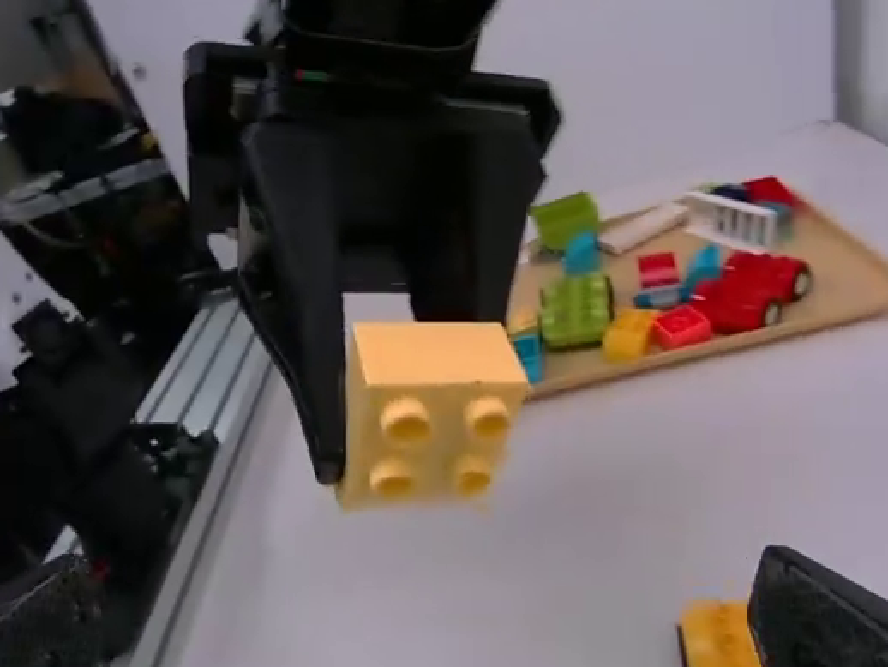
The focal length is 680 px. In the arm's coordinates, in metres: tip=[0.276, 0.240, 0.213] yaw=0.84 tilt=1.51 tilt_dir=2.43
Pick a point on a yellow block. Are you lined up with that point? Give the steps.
Yellow block: pixel (436, 378)
Where the gripper would land if it went straight down: below the picture
Gap right in the picture ~ 0.006 m
Gap up in the picture ~ 0.039 m
Picture right, in the arm's axes = (cos(yaw), sin(yaw)) = (cos(0.84), sin(0.84)) = (0.667, 0.745)
Picture up, in the arm's axes = (-sin(yaw), cos(yaw)) = (-0.745, 0.667)
Move = gap right * picture right + gap up * picture up = 0.006 * (0.667, 0.745) + 0.039 * (-0.745, 0.667) = (-0.025, 0.030) m
Goal = tip + move = (0.276, 0.240) + (-0.025, 0.030) = (0.251, 0.270) m
Distance to move = sqrt((-0.025)**2 + 0.030**2) = 0.039 m
Lined up (within 0.02 m)? 0.039 >= 0.02, so no
